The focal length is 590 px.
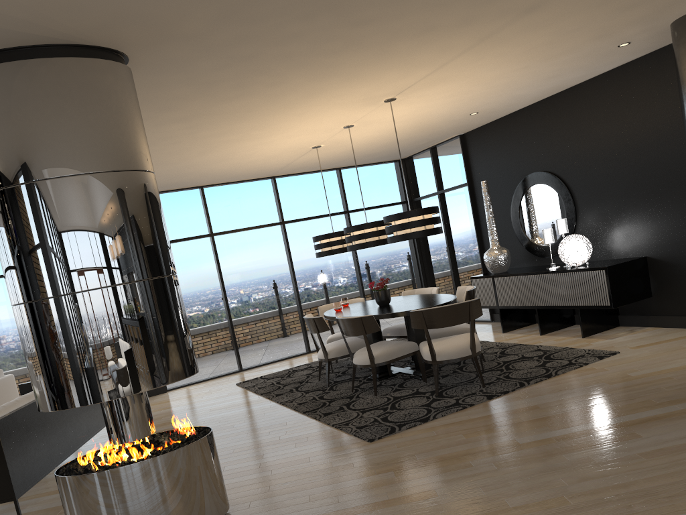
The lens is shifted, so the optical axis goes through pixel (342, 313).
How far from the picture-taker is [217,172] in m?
7.57

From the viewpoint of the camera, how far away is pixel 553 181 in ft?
23.3

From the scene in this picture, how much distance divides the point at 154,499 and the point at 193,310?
5428 mm

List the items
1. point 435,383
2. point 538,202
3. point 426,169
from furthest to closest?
point 426,169
point 538,202
point 435,383

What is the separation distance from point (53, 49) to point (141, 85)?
0.86 metres

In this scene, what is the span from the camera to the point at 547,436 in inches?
151

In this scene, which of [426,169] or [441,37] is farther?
[426,169]

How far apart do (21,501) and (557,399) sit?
427 centimetres

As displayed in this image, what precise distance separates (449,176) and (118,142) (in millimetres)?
6434

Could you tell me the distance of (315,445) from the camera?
459cm

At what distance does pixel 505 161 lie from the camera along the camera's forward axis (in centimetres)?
777

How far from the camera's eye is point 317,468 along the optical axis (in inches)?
161

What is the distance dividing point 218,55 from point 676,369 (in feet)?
13.5

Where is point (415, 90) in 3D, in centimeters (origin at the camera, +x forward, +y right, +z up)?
(538, 66, 204)

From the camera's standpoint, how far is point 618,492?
2930mm

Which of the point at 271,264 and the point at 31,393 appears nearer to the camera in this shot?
the point at 31,393

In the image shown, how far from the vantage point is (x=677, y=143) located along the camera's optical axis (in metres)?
5.67

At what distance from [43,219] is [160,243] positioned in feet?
1.96

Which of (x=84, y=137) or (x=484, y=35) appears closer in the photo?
(x=84, y=137)

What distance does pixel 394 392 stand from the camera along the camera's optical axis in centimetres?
566

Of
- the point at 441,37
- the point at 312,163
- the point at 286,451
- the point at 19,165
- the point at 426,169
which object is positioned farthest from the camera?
the point at 426,169

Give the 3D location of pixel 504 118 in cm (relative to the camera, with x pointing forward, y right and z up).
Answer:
(762, 208, 252)

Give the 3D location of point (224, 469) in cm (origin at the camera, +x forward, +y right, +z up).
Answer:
(446, -89, -117)
